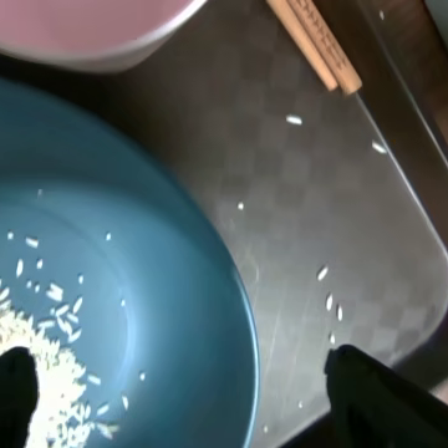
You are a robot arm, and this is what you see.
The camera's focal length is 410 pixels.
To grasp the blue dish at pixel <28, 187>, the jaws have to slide left.
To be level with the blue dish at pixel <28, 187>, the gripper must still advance 7.3 centimeters.
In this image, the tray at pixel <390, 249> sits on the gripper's right.
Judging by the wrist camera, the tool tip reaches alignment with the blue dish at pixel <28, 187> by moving up.
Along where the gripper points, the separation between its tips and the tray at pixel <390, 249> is 9.1 centimeters.
